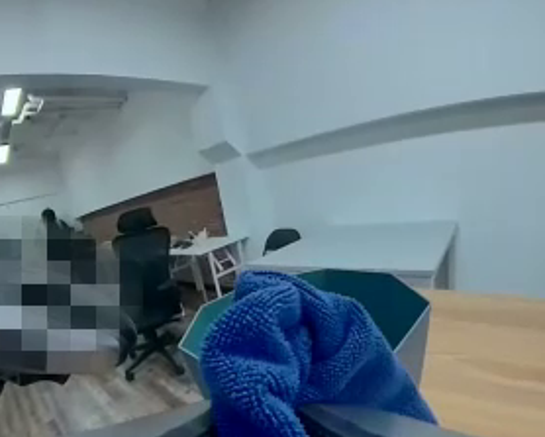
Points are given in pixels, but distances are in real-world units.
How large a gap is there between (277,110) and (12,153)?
568.9 cm

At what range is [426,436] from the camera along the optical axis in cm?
6.7

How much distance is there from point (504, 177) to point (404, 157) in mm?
677

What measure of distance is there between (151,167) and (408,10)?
3304mm

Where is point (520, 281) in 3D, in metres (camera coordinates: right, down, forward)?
(1.676, 0.380, 1.643)

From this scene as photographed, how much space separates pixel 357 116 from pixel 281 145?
2.324 ft

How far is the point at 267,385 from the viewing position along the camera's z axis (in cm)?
6.8

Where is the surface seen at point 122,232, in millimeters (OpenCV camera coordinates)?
(-1287, 99, 2395)

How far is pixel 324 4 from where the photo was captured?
199.9 centimetres

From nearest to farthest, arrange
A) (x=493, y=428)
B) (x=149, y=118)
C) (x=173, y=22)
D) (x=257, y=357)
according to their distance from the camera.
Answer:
1. (x=257, y=357)
2. (x=493, y=428)
3. (x=173, y=22)
4. (x=149, y=118)

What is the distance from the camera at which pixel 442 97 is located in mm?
1694

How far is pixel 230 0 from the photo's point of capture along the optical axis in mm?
2455

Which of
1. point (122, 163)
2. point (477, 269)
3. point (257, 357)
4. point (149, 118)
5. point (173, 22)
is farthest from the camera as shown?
point (122, 163)

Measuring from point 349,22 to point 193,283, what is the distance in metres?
3.483

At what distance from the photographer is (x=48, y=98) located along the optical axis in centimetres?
308.0

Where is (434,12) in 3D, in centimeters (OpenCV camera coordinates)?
(101.1, -132.4, 159.1)

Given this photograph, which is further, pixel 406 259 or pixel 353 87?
pixel 353 87

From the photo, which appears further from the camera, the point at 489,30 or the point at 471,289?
the point at 471,289

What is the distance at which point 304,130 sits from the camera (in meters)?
2.343

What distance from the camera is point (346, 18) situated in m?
1.936

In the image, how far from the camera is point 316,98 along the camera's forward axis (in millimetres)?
2221

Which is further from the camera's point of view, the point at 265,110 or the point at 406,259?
the point at 265,110

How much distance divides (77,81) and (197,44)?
1119mm
